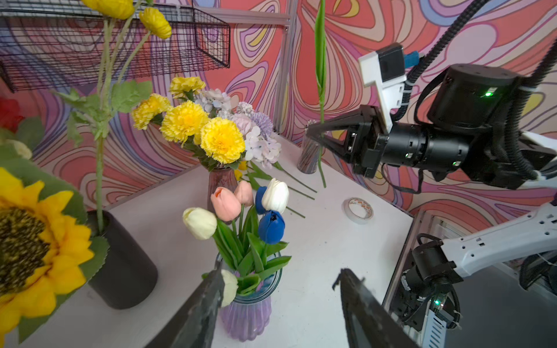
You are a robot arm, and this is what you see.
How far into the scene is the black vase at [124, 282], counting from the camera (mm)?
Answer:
Depth: 362 millimetres.
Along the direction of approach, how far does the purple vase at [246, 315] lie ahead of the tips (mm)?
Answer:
Something like 130 millimetres.
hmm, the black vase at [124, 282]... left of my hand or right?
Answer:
The answer is left.
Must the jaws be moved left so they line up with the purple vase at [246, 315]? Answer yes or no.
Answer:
Yes.
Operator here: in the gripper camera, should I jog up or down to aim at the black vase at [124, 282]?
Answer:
Down from the camera's view.
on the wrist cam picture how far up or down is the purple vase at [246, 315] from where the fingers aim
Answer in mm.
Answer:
270 millimetres down in the tool frame.
